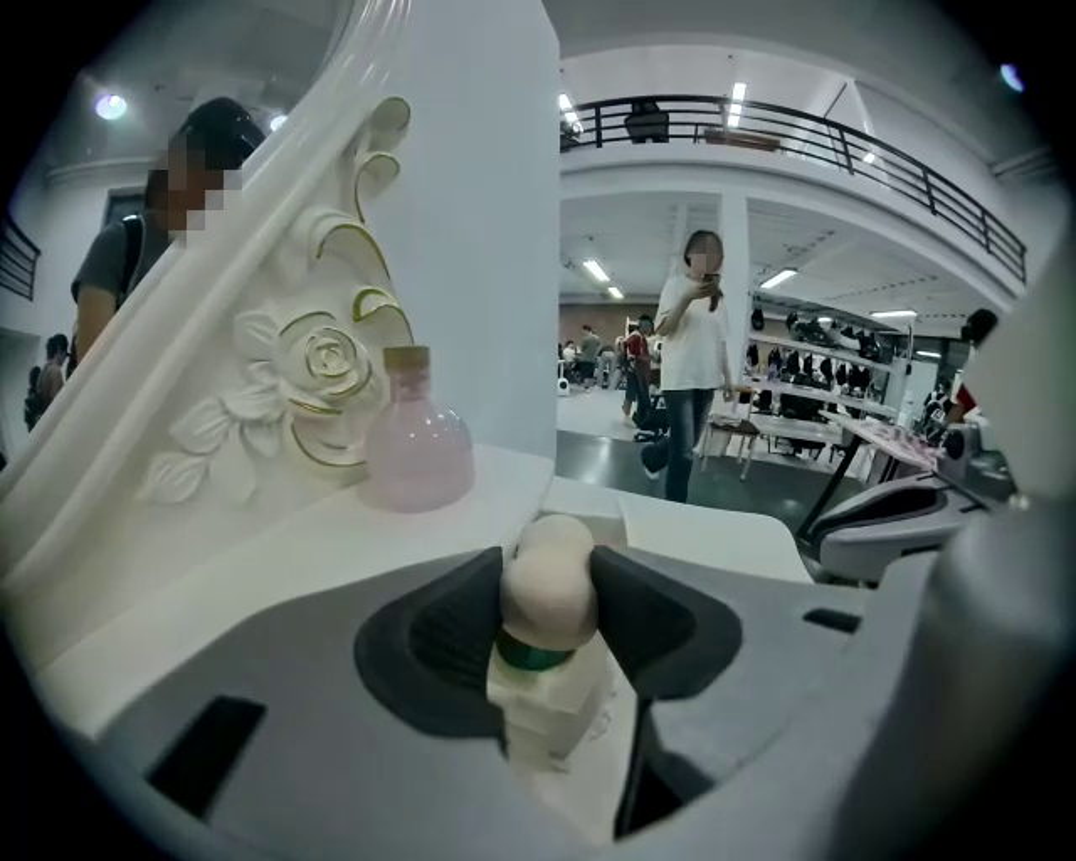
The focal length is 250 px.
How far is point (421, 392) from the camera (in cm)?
15.7
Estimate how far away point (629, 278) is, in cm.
395.4
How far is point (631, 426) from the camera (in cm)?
317.9
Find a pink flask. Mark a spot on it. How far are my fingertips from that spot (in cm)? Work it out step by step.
Where the fingertips would meet: at (558, 543), depth: about 11.0 cm
Pink flask: at (417, 453), depth: about 15.2 cm
Forward = object depth - fingertip depth = 15.2 - 11.0 = 4.2 cm
Right of the fingertips: about -8.7 cm
Down from the fingertips: about -3.6 cm
Distance = sqrt(forward^2 + right^2 + down^2) = sqrt(4.2^2 + (-8.7)^2 + (-3.6)^2) = 10.3 cm
